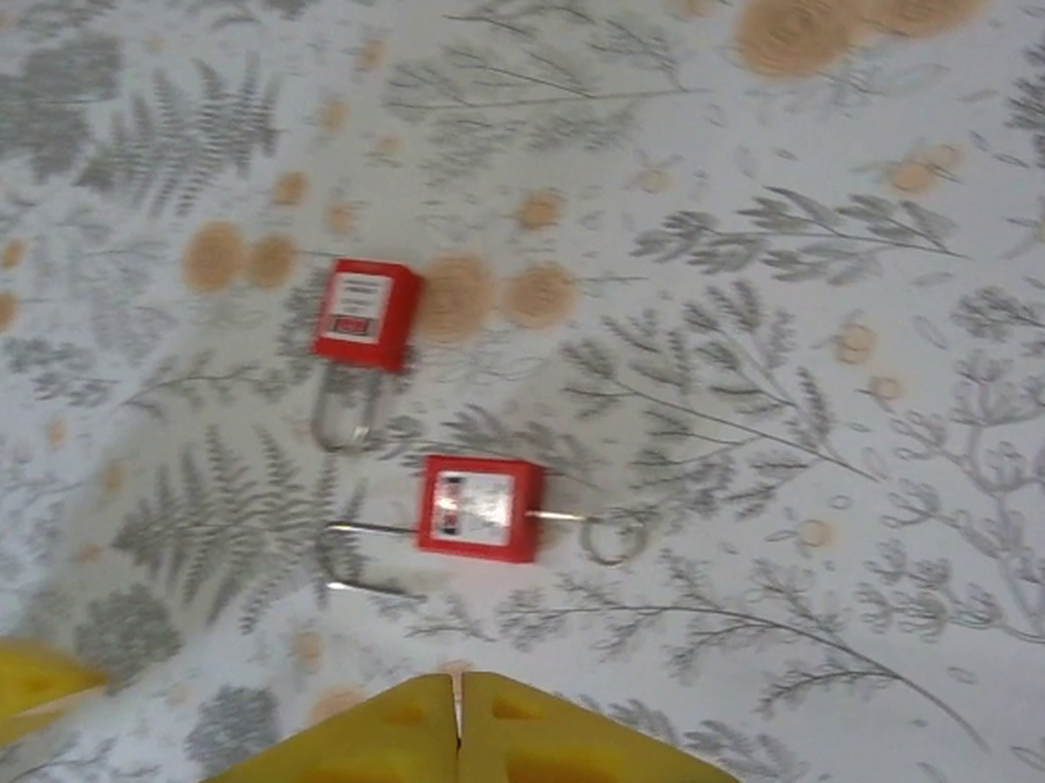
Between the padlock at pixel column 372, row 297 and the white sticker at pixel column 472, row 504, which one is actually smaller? white sticker
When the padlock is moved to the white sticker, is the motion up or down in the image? down
